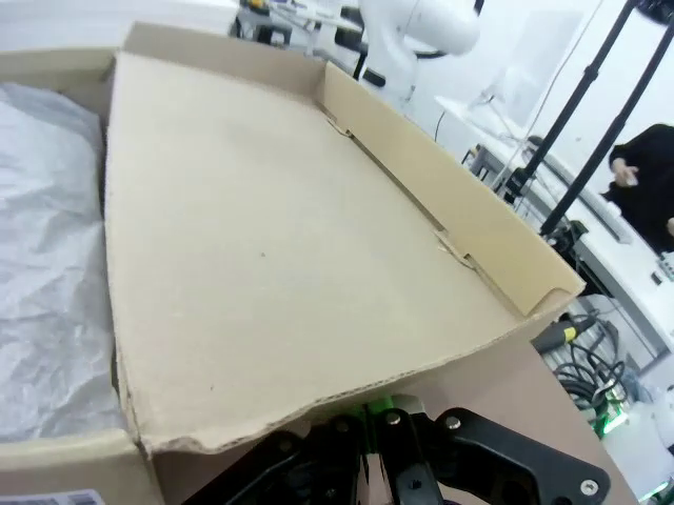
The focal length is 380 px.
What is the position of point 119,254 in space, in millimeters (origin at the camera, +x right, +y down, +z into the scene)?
(-86, -8, 128)

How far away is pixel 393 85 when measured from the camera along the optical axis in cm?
69.5

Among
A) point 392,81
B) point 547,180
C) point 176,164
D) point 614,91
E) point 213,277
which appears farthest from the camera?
point 614,91

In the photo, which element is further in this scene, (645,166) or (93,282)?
(645,166)

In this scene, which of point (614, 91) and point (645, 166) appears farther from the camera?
point (614, 91)

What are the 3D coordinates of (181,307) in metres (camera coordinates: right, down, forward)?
(-0.059, 0.012, 0.129)

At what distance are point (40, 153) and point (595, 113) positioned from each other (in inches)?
85.07

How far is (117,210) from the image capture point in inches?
5.62

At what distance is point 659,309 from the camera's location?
711 millimetres

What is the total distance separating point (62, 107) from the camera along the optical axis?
0.238m

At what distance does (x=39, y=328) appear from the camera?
118 mm

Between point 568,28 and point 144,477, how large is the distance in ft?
5.114

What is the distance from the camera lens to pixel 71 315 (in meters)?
0.140

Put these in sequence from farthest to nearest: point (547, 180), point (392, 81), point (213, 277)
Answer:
1. point (547, 180)
2. point (392, 81)
3. point (213, 277)

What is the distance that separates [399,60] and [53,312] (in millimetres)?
721

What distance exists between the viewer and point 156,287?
0.129m

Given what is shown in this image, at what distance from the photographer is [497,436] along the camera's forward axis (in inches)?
3.46

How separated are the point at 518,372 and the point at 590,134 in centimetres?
188.0

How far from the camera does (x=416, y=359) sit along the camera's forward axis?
0.542ft

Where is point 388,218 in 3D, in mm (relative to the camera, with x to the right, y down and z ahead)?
(30, -38, 256)

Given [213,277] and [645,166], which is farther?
[645,166]

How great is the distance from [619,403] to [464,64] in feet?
4.523

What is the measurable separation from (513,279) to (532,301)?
20mm
